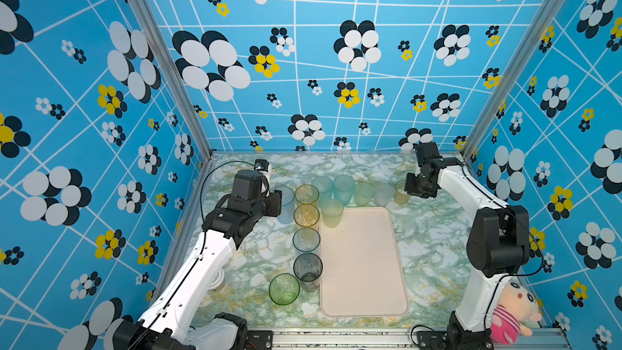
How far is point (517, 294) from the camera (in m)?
0.76
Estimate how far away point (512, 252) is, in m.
0.52
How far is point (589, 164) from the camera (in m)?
0.70
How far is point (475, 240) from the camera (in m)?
0.55
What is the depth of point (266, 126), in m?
1.17
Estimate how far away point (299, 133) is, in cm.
119.2
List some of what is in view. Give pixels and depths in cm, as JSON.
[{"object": "beige plastic tray", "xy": [364, 275], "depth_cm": 87.4}, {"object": "grey-blue clear cup", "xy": [309, 239], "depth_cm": 85.2}, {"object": "amber cup back", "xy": [311, 194], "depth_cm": 97.4}]
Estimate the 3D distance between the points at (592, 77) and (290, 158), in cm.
99.5
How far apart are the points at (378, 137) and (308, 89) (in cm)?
38.9
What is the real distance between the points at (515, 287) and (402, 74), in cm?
76.6
